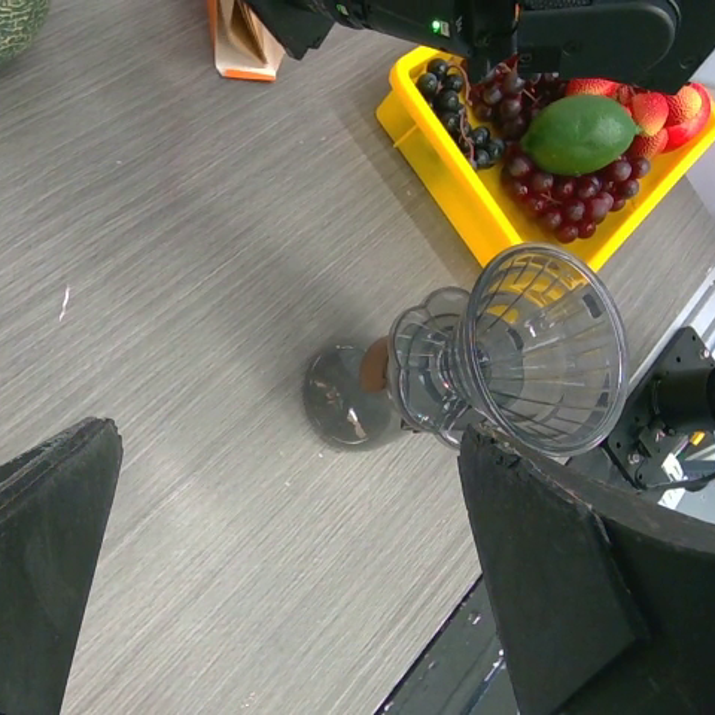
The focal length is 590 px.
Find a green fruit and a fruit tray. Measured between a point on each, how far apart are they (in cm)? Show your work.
Green fruit: at (583, 133), depth: about 48.8 cm
Fruit tray: at (486, 216), depth: about 48.5 cm
Offset across the image: about 11.0 cm
Depth offset = 48.8 - 48.5 = 0.3 cm
Distance = sqrt(offset across the image^2 + depth offset^2) = sqrt(11.0^2 + 0.3^2) = 11.0 cm
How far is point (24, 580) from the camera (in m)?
0.10
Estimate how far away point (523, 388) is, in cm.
33.1
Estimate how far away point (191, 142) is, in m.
0.45
